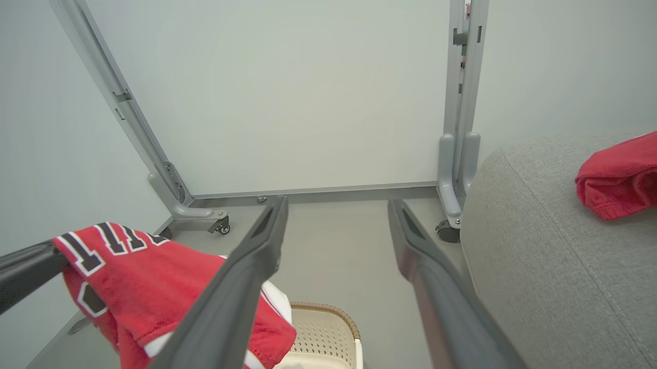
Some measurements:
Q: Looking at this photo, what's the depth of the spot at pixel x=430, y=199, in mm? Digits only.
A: 835
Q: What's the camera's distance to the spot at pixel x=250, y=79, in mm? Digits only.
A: 713
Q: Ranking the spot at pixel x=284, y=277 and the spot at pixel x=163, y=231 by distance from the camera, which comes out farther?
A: spot at pixel x=163, y=231
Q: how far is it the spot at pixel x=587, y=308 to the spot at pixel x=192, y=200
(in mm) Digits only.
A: 1112
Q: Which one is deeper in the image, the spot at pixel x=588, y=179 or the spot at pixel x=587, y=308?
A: spot at pixel x=588, y=179
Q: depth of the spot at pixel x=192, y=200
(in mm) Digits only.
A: 1006
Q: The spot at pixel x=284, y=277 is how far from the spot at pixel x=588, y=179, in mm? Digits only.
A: 640
